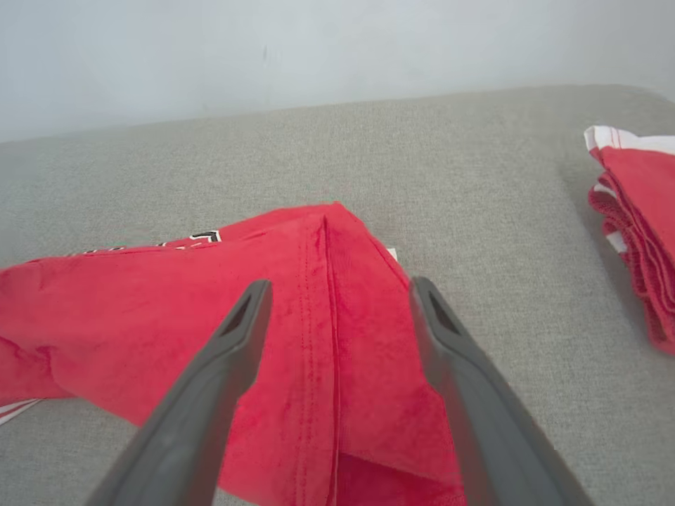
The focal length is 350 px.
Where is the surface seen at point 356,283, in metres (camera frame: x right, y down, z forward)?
(0.012, 0.018, 0.203)

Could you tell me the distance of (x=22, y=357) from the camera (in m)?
0.224

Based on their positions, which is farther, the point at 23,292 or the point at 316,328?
the point at 23,292

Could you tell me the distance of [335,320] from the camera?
0.190 meters

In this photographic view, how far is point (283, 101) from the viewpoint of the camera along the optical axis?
56.0 centimetres

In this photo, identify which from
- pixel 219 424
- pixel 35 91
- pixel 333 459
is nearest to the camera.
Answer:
pixel 219 424

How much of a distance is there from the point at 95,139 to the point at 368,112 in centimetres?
31.1

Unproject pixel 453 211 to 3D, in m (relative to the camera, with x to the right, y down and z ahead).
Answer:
(0.092, -0.033, 0.270)

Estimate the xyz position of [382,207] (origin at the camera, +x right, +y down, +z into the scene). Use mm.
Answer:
(37, -37, 280)

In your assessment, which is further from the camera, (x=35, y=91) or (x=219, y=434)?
(x=35, y=91)

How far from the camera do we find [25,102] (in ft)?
1.882

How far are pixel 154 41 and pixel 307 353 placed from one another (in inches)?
20.77

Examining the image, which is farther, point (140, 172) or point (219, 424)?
point (140, 172)

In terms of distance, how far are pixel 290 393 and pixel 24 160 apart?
1.428 feet

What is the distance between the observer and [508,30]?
463mm

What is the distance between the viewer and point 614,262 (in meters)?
0.231

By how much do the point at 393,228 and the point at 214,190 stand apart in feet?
0.544

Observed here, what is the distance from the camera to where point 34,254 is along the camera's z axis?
0.295 m

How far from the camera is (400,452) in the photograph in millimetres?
159

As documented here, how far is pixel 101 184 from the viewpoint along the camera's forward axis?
1.135ft

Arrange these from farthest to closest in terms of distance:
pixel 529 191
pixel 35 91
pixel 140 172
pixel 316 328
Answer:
1. pixel 35 91
2. pixel 140 172
3. pixel 529 191
4. pixel 316 328

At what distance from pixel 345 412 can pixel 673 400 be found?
0.193 m

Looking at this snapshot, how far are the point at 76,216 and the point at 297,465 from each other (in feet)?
0.988
